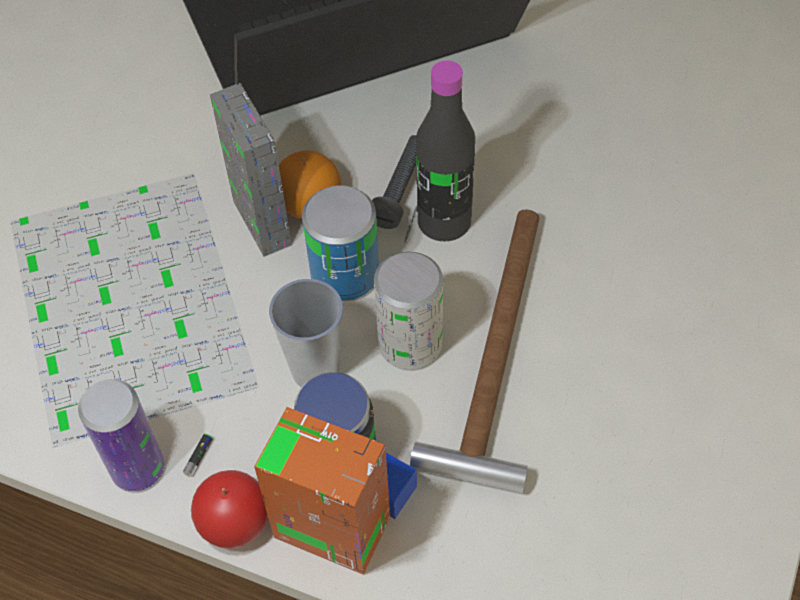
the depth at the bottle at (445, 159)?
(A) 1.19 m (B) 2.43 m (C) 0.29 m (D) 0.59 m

(A) 1.19 m

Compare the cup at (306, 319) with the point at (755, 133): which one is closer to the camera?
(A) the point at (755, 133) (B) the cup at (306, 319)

(B) the cup at (306, 319)

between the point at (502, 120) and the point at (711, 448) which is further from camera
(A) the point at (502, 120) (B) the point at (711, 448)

(A) the point at (502, 120)

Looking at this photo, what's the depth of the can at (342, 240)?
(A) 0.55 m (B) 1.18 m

(B) 1.18 m

